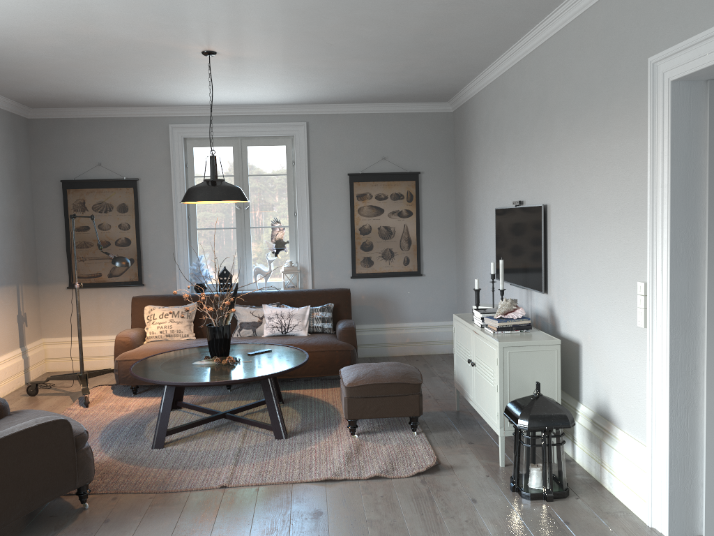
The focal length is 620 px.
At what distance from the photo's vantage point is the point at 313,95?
240 inches

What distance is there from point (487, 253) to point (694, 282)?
113 inches

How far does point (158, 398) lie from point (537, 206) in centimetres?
353

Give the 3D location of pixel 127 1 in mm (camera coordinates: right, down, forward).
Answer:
(-1264, -1445, 3411)

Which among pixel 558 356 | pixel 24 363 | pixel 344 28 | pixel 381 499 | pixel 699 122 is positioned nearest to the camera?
pixel 699 122

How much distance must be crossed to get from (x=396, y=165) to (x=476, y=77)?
1510mm

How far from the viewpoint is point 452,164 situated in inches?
267

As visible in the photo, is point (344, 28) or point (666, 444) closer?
point (666, 444)

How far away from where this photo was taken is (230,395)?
5.40 meters

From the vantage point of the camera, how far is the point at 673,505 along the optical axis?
2842mm

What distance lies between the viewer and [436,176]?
677 centimetres

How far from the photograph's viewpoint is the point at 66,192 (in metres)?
6.42

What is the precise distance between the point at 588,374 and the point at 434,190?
3489 millimetres

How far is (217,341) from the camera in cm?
454

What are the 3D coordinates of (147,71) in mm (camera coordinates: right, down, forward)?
(-1679, -1540, 4954)

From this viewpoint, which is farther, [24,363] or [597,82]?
[24,363]

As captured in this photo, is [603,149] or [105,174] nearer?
[603,149]

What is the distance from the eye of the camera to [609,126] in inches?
130

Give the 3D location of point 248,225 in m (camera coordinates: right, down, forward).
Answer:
(-1.17, -0.41, 6.68)

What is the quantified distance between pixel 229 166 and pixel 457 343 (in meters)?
3.31

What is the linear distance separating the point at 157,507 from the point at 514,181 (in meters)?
3.37

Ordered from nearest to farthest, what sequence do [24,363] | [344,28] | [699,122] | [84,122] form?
1. [699,122]
2. [344,28]
3. [24,363]
4. [84,122]

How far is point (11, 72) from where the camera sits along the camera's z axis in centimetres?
487
